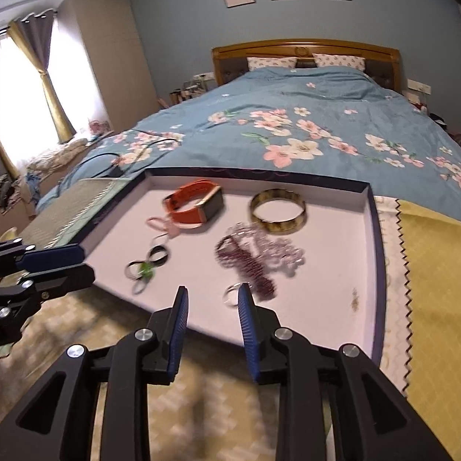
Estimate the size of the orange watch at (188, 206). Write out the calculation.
Physical span ≈ 6.3 cm
Endpoints: (167, 214), (222, 195)
Apparent span = √((222 - 167)² + (214 - 195)²) = 58 px
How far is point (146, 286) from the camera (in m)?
0.198
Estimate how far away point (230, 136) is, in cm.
53.3
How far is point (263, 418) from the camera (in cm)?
10.3
